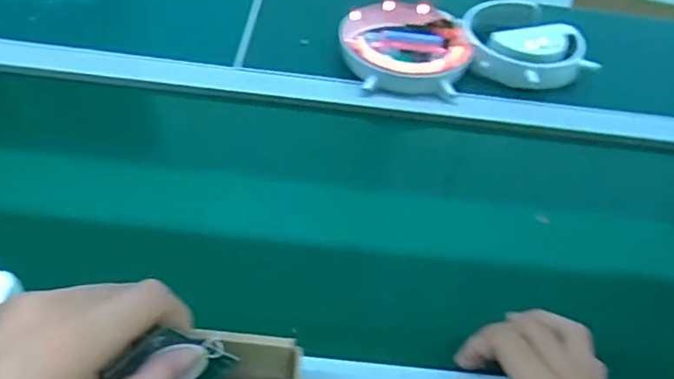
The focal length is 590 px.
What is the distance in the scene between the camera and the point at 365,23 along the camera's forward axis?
2.400 feet

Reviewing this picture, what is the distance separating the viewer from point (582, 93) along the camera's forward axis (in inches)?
43.37

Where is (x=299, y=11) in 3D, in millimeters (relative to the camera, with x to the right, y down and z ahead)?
(-48, -227, 750)

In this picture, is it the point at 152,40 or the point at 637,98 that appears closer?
the point at 152,40

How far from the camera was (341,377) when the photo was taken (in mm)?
400

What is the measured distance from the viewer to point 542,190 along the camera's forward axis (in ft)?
2.61

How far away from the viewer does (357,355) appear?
33.51 inches

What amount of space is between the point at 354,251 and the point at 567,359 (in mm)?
488

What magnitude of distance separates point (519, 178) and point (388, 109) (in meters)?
0.24

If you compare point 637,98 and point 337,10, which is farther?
point 637,98

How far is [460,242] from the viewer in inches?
33.01

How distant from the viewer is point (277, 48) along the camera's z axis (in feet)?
2.30

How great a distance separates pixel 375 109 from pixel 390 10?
0.16 m

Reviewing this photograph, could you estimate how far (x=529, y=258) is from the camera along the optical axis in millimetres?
822

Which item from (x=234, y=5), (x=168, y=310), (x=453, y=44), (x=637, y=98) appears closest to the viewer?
(x=168, y=310)

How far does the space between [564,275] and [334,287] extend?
0.32 m

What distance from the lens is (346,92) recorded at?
2.147ft

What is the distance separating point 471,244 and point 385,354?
0.674 ft

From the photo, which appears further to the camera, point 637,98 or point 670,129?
point 637,98

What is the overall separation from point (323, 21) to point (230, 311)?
0.43 m

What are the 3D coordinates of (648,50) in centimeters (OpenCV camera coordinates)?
(51.5, -23.1, 97.0)

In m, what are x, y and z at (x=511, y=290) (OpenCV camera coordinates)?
(0.248, 0.144, 0.832)

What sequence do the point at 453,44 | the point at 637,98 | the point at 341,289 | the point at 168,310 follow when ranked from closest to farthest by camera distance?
the point at 168,310
the point at 453,44
the point at 341,289
the point at 637,98
